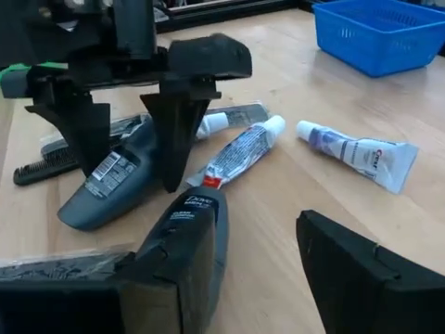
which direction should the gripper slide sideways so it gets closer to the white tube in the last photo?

right

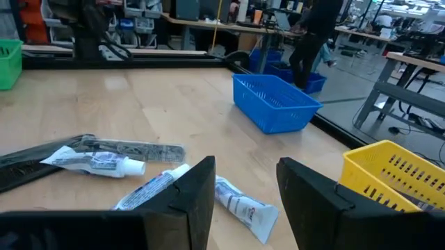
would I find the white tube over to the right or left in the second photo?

left

